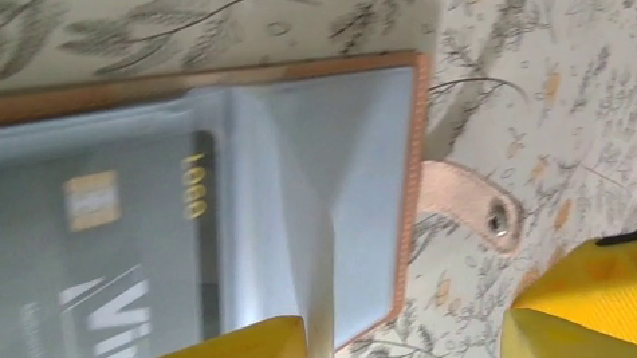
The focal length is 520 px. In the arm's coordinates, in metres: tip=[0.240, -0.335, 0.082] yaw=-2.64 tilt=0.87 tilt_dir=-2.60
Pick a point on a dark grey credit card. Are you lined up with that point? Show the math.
Dark grey credit card: at (89, 272)
Spot straight below the gripper: (228, 229)
Offset right in the image ≈ -0.031 m
Offset up in the image ≈ 0.006 m (as if seen from straight overhead; perspective puts the point's pixel below the landing spot)
Image right, in the arm's axes = (cos(yaw), sin(yaw)) = (cos(-2.64), sin(-2.64)) = (-0.877, -0.481)
Image up, in the arm's axes = (-sin(yaw), cos(yaw)) = (0.481, -0.877)
Move = offset right × image right + offset up × image up = -0.031 × (-0.877, -0.481) + 0.006 × (0.481, -0.877) = (0.030, 0.010) m
Goal = tip + move = (0.240, -0.335) + (0.030, 0.010) = (0.270, -0.325) m
Length of the move = √(0.030² + 0.010²) = 0.032 m
Lined up (within 0.02 m)? 0.032 ≥ 0.02, so no
